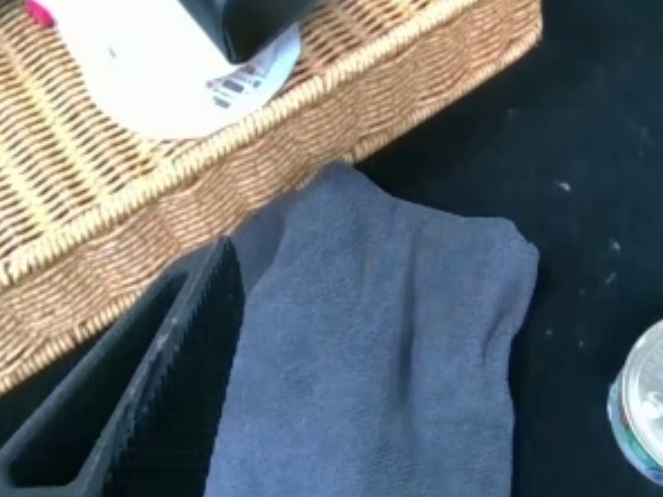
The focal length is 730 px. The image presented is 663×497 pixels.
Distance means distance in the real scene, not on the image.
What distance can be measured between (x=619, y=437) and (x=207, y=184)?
0.629 feet

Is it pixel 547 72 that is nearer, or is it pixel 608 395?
pixel 608 395

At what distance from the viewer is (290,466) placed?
0.27 metres

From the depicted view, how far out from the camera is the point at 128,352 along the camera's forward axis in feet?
0.32

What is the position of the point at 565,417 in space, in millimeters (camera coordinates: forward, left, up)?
(285, -96, -70)

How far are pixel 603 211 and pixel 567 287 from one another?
0.04m

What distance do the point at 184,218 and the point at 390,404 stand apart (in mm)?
112

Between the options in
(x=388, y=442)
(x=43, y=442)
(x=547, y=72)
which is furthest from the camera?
(x=547, y=72)

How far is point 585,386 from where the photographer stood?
289mm

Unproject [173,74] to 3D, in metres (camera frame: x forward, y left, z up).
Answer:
(0.353, 0.071, 0.080)

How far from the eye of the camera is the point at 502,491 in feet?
0.88

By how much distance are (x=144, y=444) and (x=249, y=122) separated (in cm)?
21.1

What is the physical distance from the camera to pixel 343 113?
31.3 cm

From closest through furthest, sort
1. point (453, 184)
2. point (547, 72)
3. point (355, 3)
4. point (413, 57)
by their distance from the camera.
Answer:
point (413, 57) < point (453, 184) < point (547, 72) < point (355, 3)

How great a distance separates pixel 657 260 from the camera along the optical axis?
30.8 cm

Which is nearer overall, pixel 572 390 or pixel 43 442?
pixel 43 442

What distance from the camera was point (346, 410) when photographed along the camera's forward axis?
0.905 ft

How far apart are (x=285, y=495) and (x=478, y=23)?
0.708 feet

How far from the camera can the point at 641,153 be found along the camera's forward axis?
332 millimetres

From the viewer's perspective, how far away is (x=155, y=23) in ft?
1.17

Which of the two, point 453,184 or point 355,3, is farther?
point 355,3

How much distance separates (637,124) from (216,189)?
20.2 centimetres

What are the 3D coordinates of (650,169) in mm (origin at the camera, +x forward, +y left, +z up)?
(328, -152, 38)
